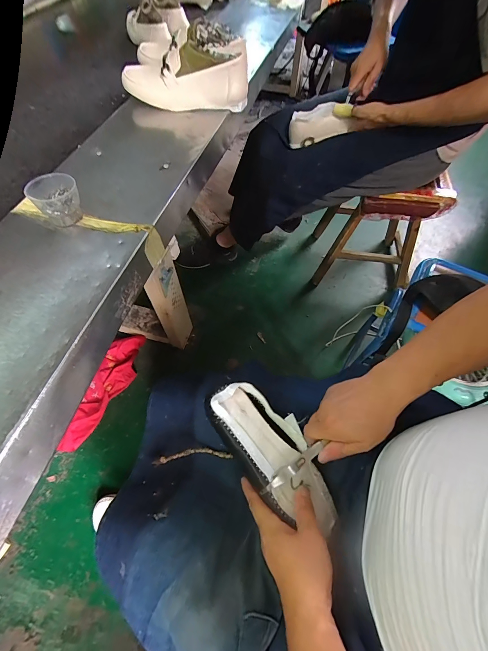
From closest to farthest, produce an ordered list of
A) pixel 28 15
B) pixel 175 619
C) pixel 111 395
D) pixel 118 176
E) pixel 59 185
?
pixel 175 619 → pixel 59 185 → pixel 118 176 → pixel 111 395 → pixel 28 15

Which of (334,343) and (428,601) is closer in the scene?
(428,601)

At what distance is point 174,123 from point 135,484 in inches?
27.42

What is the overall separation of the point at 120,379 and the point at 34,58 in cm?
132.0

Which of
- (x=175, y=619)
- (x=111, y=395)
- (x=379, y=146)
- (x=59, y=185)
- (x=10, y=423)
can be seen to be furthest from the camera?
(x=111, y=395)

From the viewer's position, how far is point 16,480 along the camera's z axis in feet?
0.934

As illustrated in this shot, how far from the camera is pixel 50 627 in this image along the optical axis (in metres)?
0.727

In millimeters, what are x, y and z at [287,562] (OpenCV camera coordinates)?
(45, 245, 305)

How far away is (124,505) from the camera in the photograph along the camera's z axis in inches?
17.27

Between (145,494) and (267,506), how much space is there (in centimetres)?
20.3

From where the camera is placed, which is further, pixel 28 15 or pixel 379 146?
pixel 28 15

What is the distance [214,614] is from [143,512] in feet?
0.528

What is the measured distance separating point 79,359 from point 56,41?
1540 millimetres

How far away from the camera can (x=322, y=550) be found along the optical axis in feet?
1.034

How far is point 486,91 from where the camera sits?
0.579 metres

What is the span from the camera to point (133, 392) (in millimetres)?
1019

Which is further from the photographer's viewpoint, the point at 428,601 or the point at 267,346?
the point at 267,346

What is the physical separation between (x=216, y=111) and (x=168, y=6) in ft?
1.847

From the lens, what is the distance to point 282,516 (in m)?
0.357

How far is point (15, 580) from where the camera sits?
30.39 inches

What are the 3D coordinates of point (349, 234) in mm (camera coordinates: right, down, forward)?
(365, -315, 1019)

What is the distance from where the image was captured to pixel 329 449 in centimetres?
35.9

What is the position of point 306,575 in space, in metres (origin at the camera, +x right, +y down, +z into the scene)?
(0.062, 0.251, 0.296)
